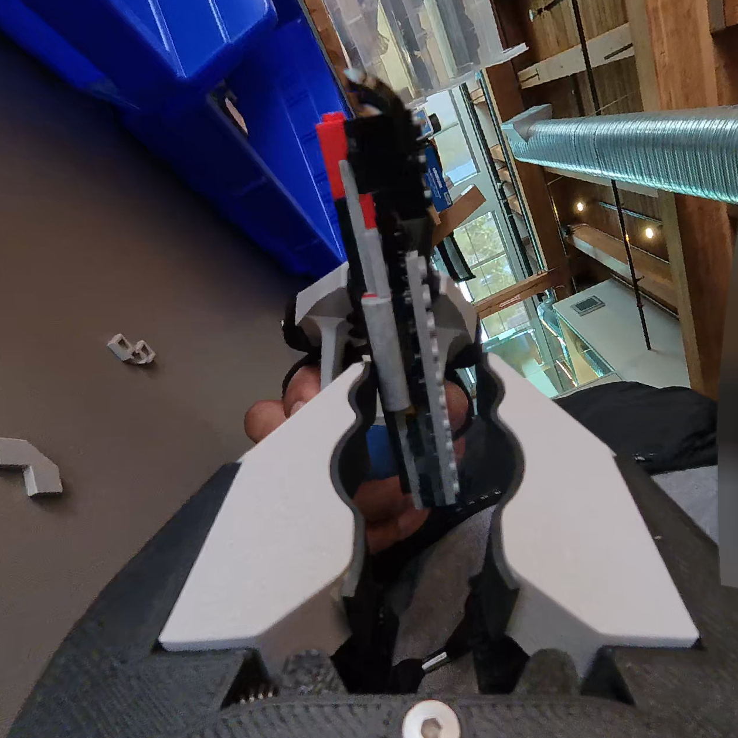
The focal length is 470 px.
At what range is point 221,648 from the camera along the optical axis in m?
0.062

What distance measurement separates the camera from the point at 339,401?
113 millimetres

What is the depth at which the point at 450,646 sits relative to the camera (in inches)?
9.56

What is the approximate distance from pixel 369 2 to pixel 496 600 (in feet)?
5.812

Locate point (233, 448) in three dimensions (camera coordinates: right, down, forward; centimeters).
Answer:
(-6.5, 4.2, 24.4)

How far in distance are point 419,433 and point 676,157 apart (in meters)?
3.431

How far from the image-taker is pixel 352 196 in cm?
12.7

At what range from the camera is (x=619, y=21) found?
4.254 m

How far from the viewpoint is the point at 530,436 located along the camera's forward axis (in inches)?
3.75

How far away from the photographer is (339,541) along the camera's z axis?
0.076 meters

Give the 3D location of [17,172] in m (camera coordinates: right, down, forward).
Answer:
(-0.126, -0.070, 0.202)

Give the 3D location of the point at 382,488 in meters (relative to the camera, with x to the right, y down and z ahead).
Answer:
(0.008, 0.057, 0.214)

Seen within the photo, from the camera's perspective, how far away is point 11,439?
0.465ft

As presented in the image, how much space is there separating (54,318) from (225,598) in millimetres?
151

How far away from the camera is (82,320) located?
0.194m
